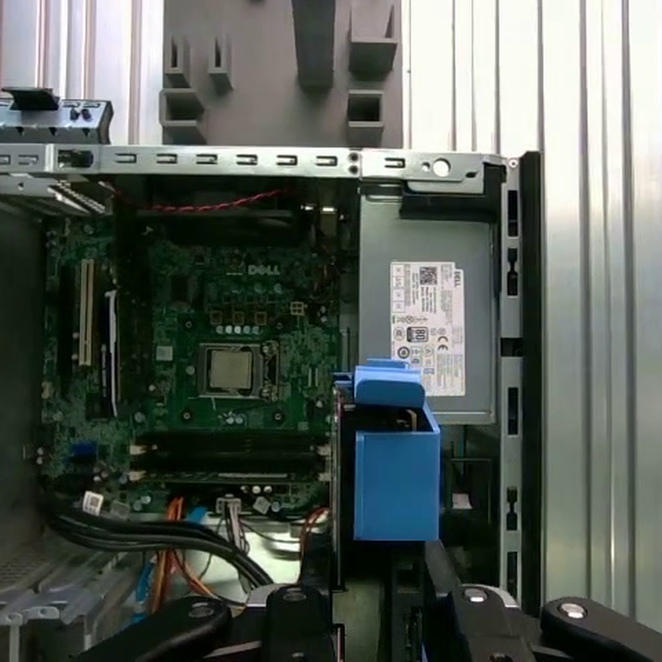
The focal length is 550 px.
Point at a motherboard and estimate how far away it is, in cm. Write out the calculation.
Pixel: (193, 359)
Edges: (44, 358), (333, 371)
Span in pixels = √((333 - 44)² + (371 - 358)²) = 289 px
Physical span ≈ 23.8 cm
Distance = focal length × physical span / span in pixels = 550 × 23.8 / 289 = 45.3 cm
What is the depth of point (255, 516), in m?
0.439
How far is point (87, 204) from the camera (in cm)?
41.0
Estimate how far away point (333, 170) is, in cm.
30.0
